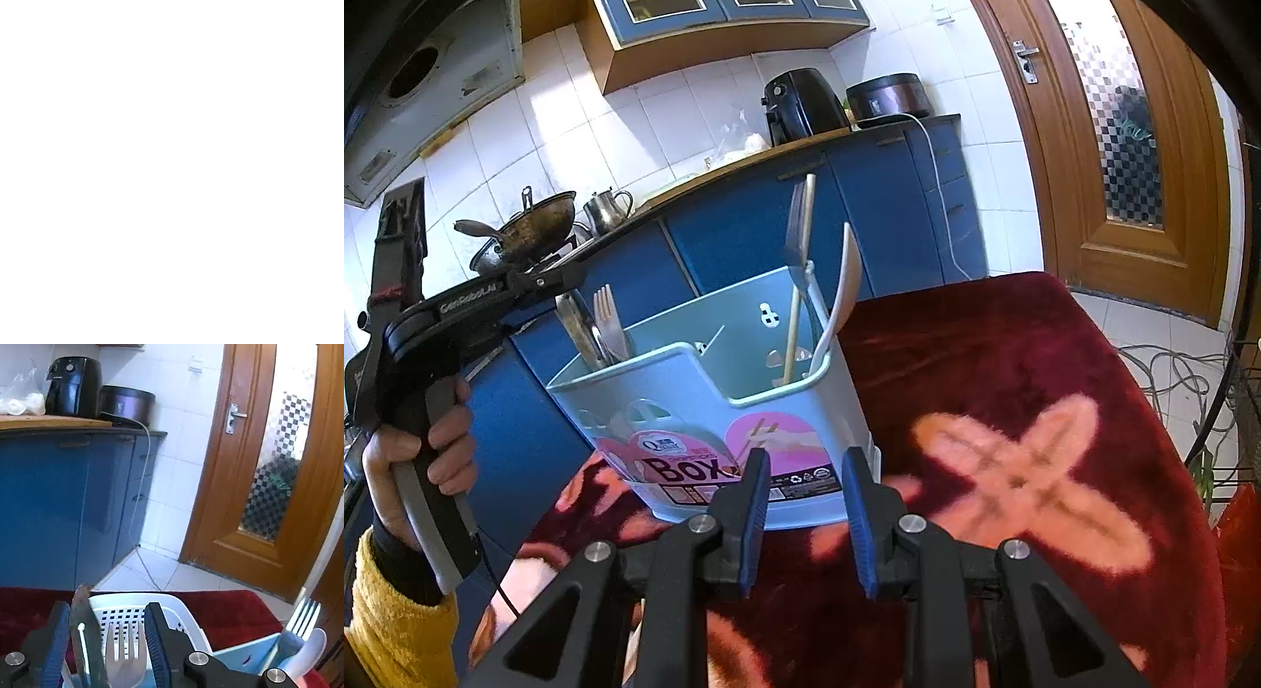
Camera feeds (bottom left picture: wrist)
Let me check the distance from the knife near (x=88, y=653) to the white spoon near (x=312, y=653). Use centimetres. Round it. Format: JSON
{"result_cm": 20}
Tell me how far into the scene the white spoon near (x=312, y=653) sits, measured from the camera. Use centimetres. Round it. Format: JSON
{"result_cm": 19}
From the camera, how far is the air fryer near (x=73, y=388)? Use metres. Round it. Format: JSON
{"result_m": 0.92}
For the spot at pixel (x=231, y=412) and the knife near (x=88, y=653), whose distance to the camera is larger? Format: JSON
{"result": "spot at pixel (x=231, y=412)"}
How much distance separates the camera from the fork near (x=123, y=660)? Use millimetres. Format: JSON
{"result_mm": 136}
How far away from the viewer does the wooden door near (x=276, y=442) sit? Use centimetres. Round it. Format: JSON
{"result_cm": 139}
